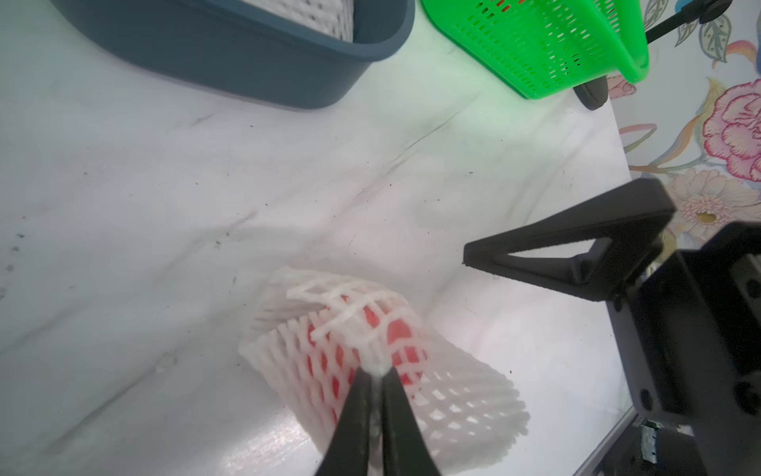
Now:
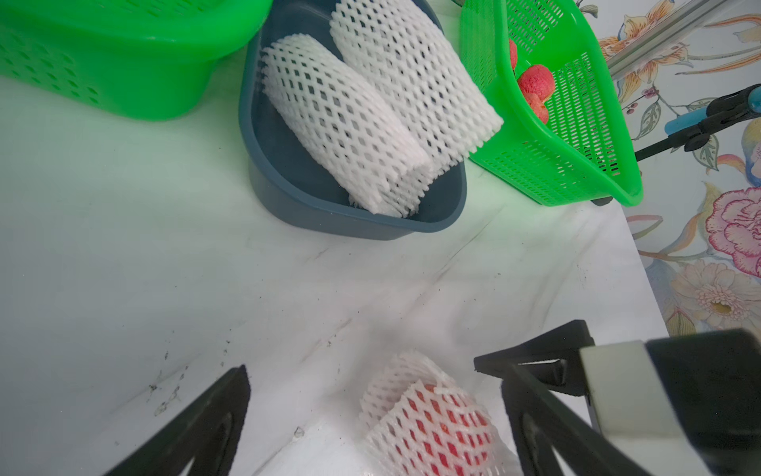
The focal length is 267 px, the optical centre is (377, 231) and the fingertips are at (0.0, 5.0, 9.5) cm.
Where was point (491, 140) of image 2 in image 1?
out of view
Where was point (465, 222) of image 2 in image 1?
[429, 107]
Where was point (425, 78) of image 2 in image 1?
out of view
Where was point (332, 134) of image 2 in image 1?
out of view
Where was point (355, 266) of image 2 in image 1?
[261, 142]
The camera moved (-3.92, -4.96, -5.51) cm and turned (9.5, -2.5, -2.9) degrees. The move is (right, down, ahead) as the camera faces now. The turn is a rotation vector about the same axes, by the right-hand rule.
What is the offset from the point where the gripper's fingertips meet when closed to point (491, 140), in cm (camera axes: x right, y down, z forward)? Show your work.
Match in image 1: out of view, so can't triangulate
Depth by eye ≈ 28.7 cm
Right of the camera ≈ 12.3 cm
Down from the camera ≈ -9.2 cm
Offset = (right, down, depth) - fingertips = (12.3, -9.2, 28.7) - (0.0, 5.0, 9.5) = (12.3, -14.2, 19.2) cm
Between the fingers? no
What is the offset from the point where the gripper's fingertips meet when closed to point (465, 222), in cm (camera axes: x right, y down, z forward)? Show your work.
Match in image 1: (429, 107)
Lens distortion: small, but non-square pixels can throw off triangulation
Depth by eye ≈ 29.5 cm
Right of the camera = (x - centre x) * depth / focal length = (465 - 377) * 29.5 / 267 = 9.7 cm
Down from the camera = (y - centre y) * depth / focal length = (222 - 231) * 29.5 / 267 = -1.0 cm
Offset = (right, down, depth) - fingertips = (9.7, -1.0, 29.5) - (0.0, 5.0, 9.5) = (9.7, -6.0, 20.0) cm
Between the fingers? no
